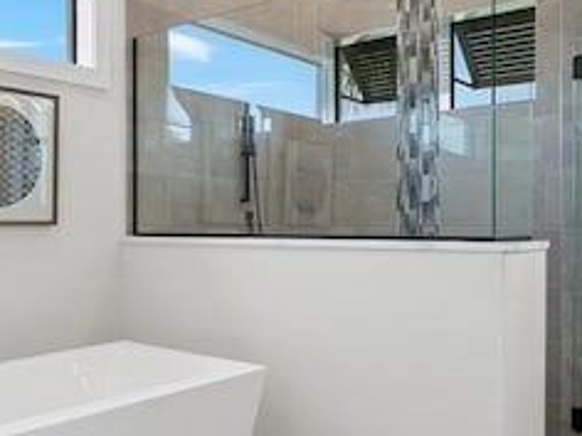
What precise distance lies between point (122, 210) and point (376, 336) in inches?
60.3

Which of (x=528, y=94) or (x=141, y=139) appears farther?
(x=141, y=139)

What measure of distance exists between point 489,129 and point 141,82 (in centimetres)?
174

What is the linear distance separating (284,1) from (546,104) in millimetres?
1340

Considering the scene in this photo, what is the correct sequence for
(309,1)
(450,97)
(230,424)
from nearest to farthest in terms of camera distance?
(230,424) → (450,97) → (309,1)

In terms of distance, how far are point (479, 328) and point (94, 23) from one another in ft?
7.33

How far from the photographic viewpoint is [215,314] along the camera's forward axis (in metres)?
3.07

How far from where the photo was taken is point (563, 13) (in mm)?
3255

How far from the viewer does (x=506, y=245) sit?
2.30 m

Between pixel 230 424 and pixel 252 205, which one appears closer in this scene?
pixel 230 424

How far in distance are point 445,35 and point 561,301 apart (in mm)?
1335

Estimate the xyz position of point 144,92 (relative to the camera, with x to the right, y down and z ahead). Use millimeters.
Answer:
(-736, -632, 3508)

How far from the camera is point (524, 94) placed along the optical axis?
9.50ft

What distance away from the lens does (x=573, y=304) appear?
3.22 meters

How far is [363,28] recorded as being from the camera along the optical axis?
319 centimetres

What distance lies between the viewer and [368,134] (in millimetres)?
3041

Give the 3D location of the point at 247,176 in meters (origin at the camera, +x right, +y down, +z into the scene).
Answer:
(-0.21, -0.20, 3.32)

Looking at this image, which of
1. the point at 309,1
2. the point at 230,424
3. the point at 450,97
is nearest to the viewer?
the point at 230,424

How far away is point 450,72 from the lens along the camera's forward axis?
9.38 ft

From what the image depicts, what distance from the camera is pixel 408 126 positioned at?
2.94 m

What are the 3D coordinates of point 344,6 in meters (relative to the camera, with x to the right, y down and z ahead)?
(0.24, -0.99, 3.28)

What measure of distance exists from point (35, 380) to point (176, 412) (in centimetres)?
78

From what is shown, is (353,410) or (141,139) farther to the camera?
(141,139)
